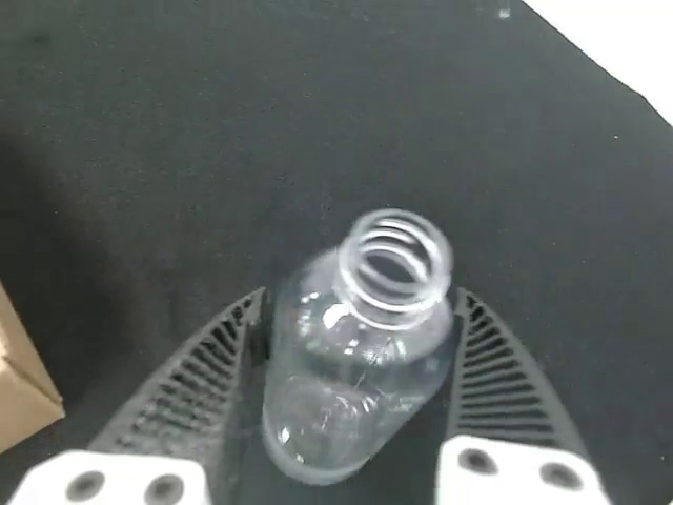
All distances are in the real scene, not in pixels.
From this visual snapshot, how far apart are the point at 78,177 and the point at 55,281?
0.163 ft

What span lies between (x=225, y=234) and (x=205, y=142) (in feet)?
0.169

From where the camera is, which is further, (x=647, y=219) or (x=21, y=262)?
(x=647, y=219)

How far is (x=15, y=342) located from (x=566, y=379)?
19.9 centimetres

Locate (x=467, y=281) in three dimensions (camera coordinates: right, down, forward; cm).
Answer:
(6.0, 1.6, 21.0)

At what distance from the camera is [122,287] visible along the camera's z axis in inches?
7.36

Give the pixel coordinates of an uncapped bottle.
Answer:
[353,400]

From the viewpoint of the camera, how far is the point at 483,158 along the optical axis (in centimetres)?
24.7

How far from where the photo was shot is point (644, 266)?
0.750ft

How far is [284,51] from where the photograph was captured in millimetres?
267

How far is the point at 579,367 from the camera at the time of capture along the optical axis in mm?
198

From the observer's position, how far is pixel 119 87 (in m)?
0.237

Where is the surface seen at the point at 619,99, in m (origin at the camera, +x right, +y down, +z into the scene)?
(0.172, -0.087, 0.285)

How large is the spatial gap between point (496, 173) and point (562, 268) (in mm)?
57

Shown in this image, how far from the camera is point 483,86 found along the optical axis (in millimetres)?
275

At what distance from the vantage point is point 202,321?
0.607ft
